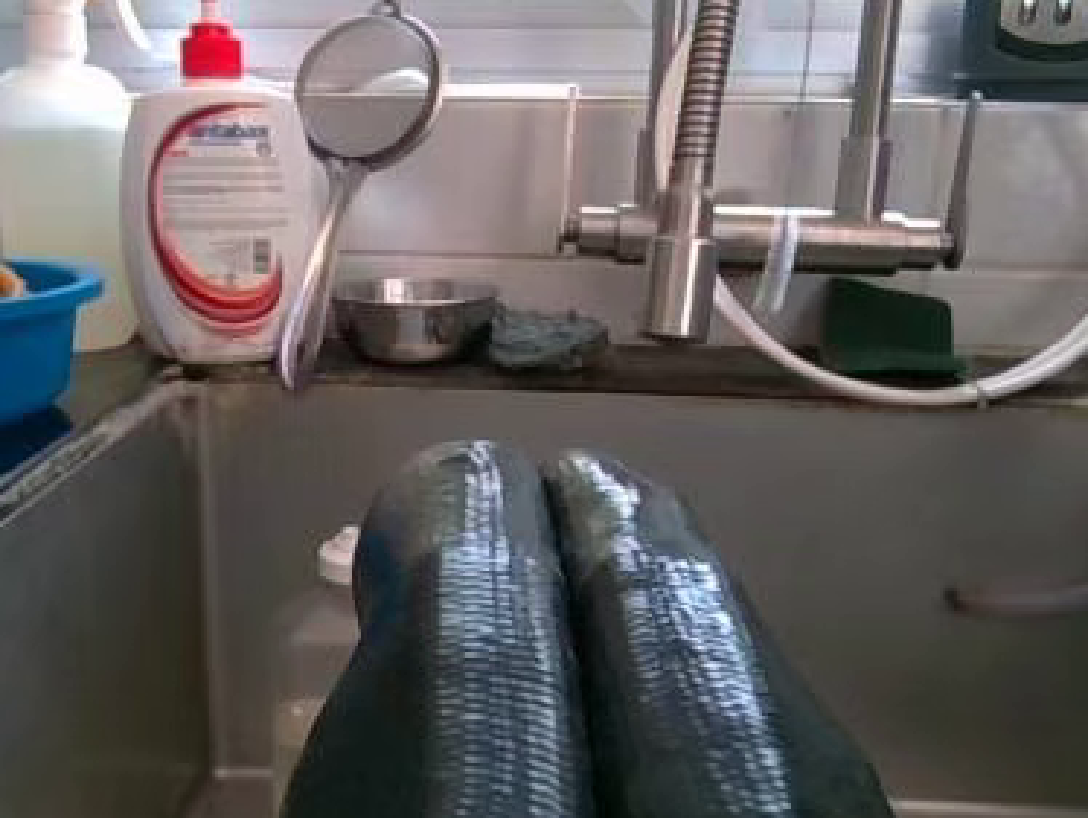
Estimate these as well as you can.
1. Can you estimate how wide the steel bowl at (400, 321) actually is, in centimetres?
7.6cm.
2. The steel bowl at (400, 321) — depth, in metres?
0.565m.
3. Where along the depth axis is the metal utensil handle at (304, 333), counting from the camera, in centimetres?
57.0cm.
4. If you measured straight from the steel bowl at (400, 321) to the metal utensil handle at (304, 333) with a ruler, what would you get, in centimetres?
4.8cm.
